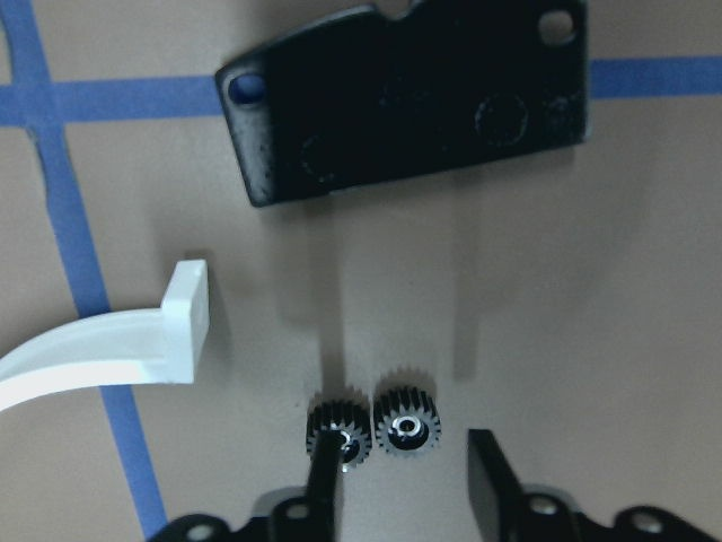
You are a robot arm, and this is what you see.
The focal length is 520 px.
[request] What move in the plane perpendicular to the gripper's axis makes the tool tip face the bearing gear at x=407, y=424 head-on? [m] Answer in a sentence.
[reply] That's 0.002 m to the right and 0.005 m up.
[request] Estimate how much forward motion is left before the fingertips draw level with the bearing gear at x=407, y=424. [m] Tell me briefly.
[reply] About 0.017 m, forward only.
